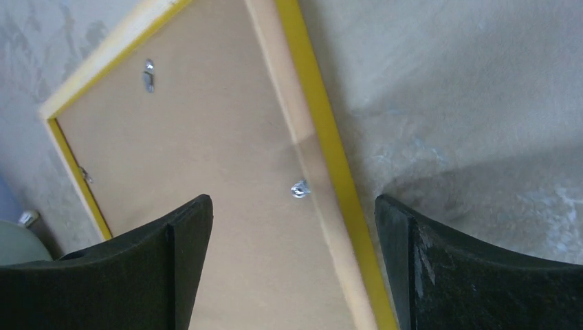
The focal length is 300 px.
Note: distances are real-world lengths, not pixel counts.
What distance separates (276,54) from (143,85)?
0.418ft

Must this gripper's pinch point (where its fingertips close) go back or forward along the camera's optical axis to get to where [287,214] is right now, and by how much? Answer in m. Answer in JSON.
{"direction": "forward", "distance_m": 0.044}

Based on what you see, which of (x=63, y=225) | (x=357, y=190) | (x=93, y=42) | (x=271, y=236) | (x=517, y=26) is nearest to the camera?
(x=517, y=26)

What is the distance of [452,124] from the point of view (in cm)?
12.3

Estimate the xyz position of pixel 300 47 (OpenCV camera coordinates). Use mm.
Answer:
(1, -59, 143)

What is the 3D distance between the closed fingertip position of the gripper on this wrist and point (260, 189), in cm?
5.3

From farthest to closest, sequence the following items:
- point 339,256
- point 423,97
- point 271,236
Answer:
point 271,236, point 339,256, point 423,97

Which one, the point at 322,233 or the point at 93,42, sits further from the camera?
the point at 93,42

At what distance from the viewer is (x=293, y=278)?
212 millimetres

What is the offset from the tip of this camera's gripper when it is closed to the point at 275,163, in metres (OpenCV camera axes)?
(-0.012, -0.019, 0.034)

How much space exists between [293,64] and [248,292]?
0.626 feet

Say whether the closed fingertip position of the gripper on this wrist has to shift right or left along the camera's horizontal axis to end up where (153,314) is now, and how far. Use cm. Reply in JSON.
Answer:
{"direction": "left", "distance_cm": 4.1}

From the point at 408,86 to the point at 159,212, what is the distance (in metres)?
0.242

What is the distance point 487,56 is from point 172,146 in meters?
0.207

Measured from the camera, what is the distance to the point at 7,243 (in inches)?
19.59

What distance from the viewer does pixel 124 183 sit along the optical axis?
293 mm

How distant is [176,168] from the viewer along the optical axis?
0.782 ft

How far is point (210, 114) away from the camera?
0.643 ft

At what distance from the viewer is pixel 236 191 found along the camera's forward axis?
0.212 m

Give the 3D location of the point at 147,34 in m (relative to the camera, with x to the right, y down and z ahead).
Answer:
(-0.097, -0.088, 0.192)

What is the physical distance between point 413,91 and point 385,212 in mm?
54

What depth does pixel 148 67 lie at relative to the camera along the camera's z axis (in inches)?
8.23

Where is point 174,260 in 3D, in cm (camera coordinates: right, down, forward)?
(-4.2, 3.1, 10.2)

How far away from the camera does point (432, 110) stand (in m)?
0.125

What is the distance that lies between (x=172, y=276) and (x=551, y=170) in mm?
142

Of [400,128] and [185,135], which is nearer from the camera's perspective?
[400,128]

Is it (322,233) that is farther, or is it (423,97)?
(322,233)
